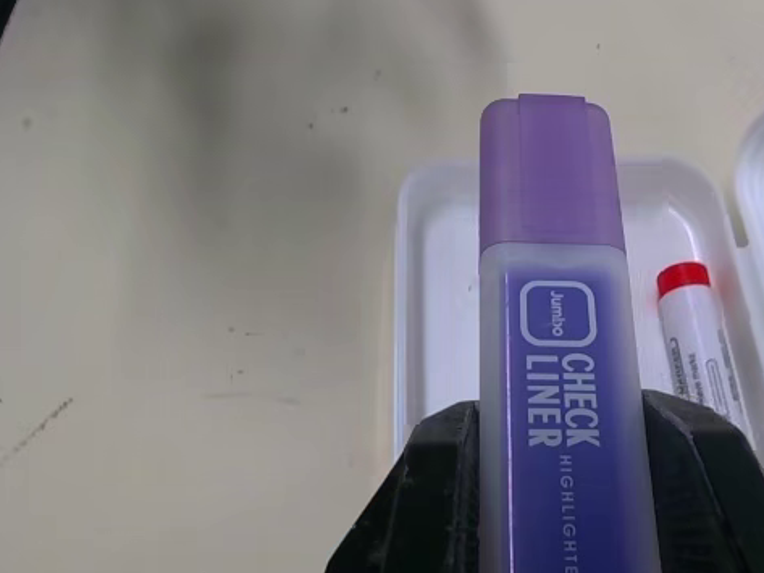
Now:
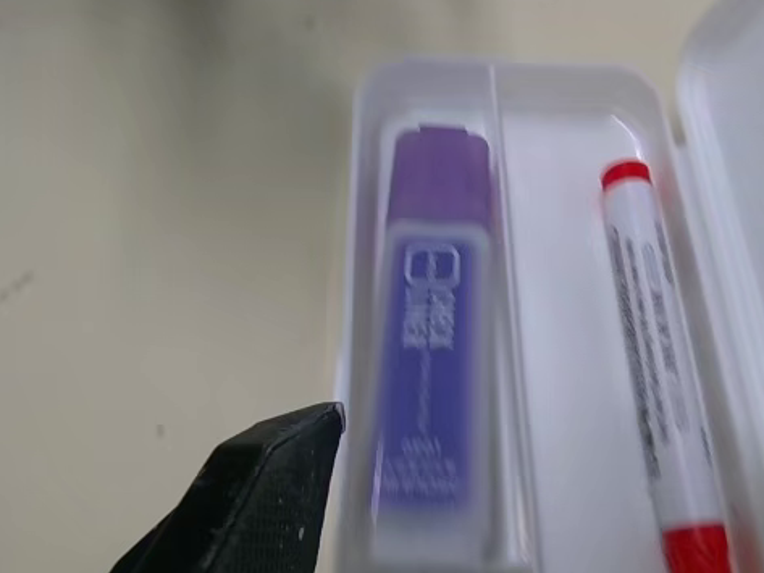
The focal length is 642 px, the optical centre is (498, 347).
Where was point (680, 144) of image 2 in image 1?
[743, 245]
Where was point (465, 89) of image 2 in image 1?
hidden
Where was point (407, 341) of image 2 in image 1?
moved
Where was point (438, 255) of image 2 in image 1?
moved
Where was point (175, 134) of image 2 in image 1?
[205, 242]
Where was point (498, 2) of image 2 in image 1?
[537, 80]
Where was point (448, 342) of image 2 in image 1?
moved
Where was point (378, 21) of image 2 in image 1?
[413, 106]
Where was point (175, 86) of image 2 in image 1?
[204, 186]
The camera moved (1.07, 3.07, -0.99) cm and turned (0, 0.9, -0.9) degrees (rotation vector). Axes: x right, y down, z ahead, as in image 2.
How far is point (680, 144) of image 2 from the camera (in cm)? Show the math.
Match in image 1: (743, 245)
Lens distortion: small
Without the rotation = (743, 245) rotated by (0, -0.9, 0.9) degrees = (733, 249)
Disparity in y = 249 - 144 = 105 px
Pixels from centre = 249 - 347 = -98 px
Depth = (focal length * move down - pixels from centre * move ahead) / disparity = (642 * 3.07 - (-98) * (-0.99)) / 105 = (1970.94 - 97.02) / 105 = 1873.92 / 105 = 17.8 cm
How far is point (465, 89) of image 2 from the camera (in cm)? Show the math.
Match in image 1: hidden, so can't triangulate
Depth ~ 19.2 cm
